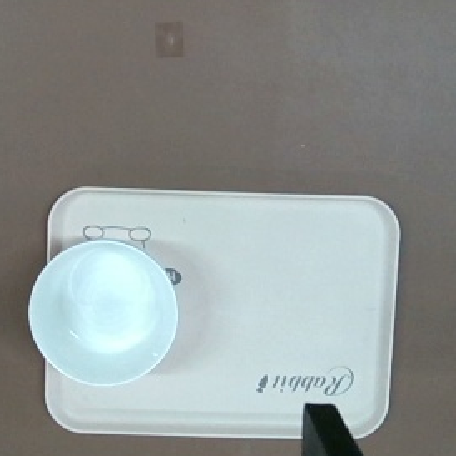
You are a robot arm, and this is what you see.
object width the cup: 11.9 cm
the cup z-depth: 55.5 cm
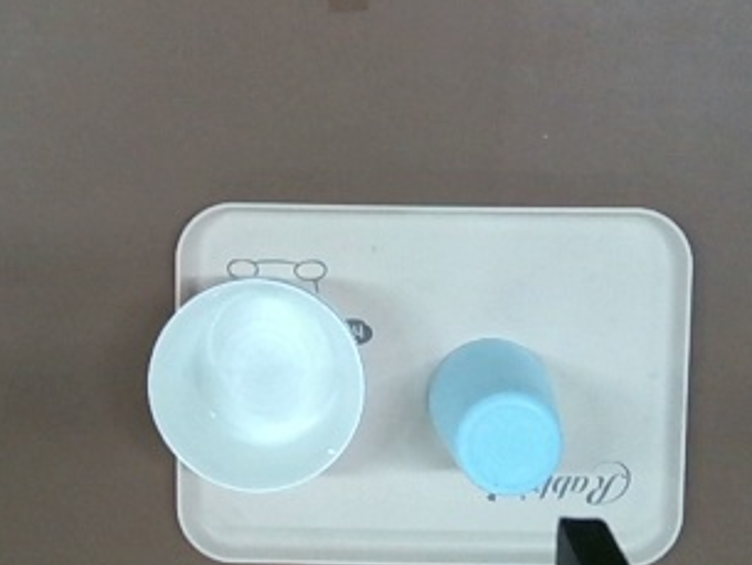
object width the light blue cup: 6.2 cm
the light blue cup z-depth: 49.1 cm
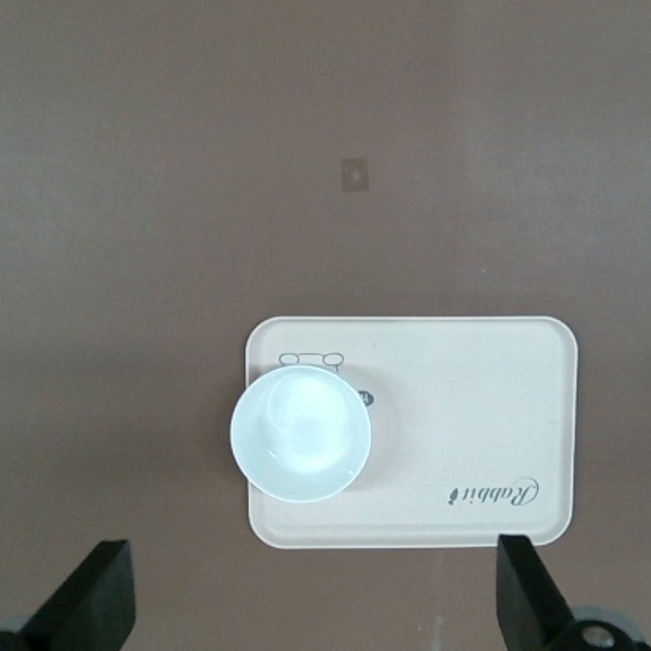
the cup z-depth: 55.8 cm
